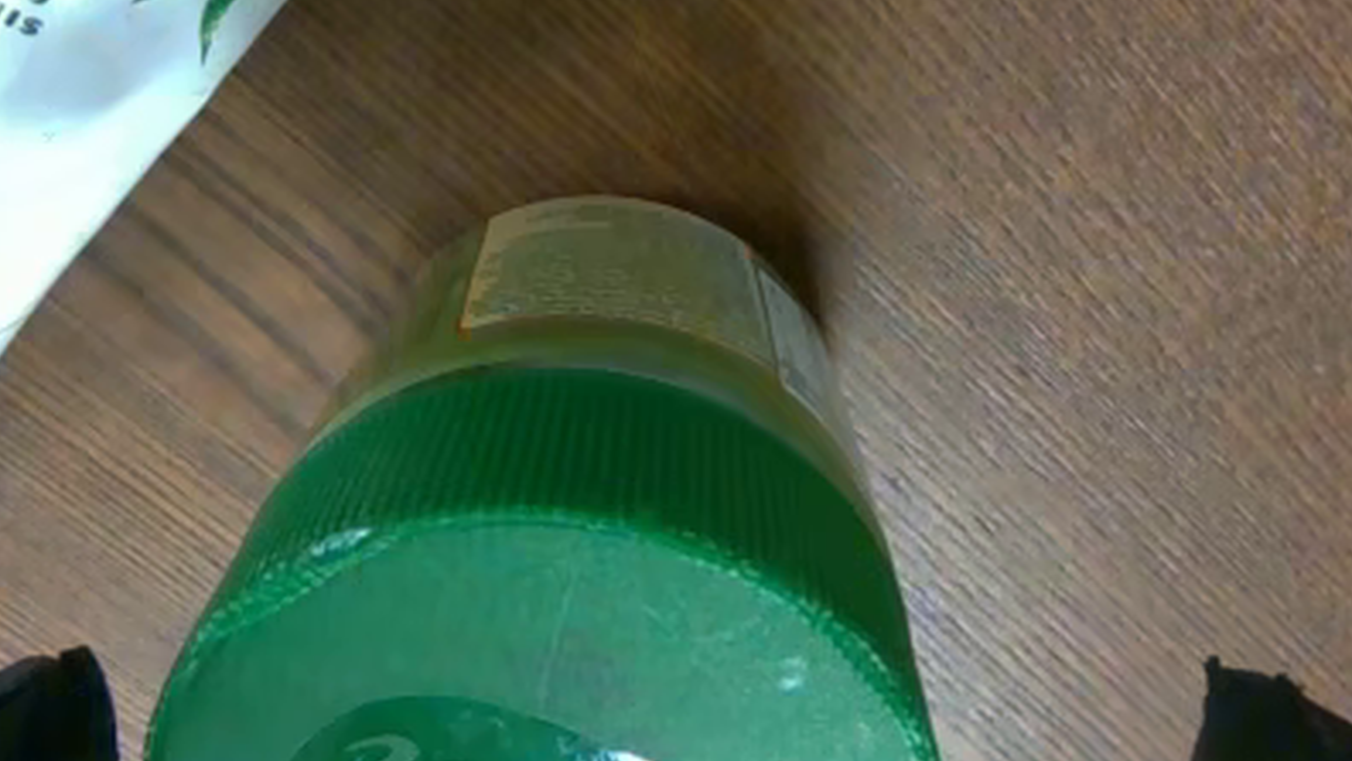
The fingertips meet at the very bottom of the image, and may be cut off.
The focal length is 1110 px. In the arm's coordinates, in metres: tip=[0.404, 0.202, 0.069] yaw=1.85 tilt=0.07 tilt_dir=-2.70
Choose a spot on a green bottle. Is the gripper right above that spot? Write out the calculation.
Green bottle: pixel (541, 721)
Spot straight below the gripper: (623, 731)
Offset right in the image ≈ -0.006 m
Offset up in the image ≈ 0.008 m
Image right, in the arm's axes = (cos(yaw), sin(yaw)) = (cos(1.85), sin(1.85)) = (-0.276, 0.961)
Image up, in the arm's axes = (-sin(yaw), cos(yaw)) = (-0.961, -0.276)
Move = offset right × image right + offset up × image up = -0.006 × (-0.276, 0.961) + 0.008 × (-0.961, -0.276) = (-0.006, -0.008) m
Goal = tip + move = (0.404, 0.202) + (-0.006, -0.008) = (0.398, 0.194) m
Distance to move = √((-0.006)² + (-0.008)²) = 0.010 m
Lined up (within 0.02 m)? 0.010 < 0.02, so yes
